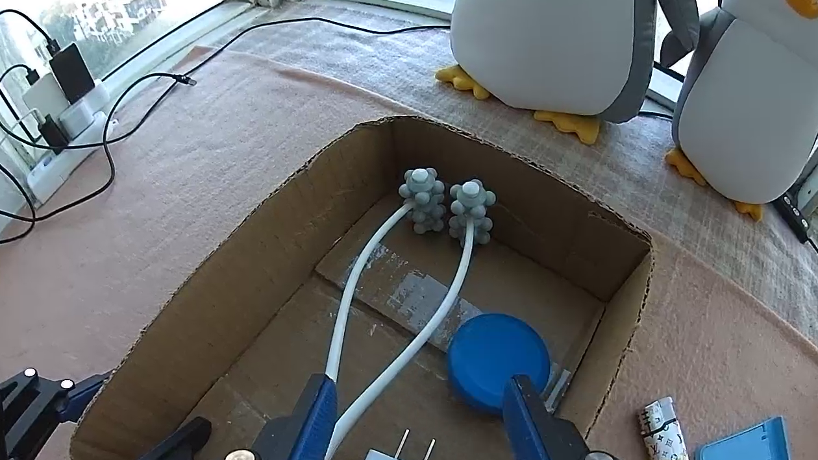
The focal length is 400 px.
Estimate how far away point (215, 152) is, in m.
0.297
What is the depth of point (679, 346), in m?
0.203
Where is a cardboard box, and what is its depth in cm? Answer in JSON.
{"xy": [230, 352], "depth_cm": 20.0}
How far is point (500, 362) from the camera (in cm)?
18.0
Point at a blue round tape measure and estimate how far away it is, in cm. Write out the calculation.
Location: (494, 346)
Edge pixels: (451, 385), (539, 336)
Span in pixels = sqrt((539 - 451)^2 + (385 - 336)^2) = 101 px
Physical span: about 4.8 cm
Distance = focal length * physical span / span in pixels = 400 * 4.8 / 101 = 19.0 cm
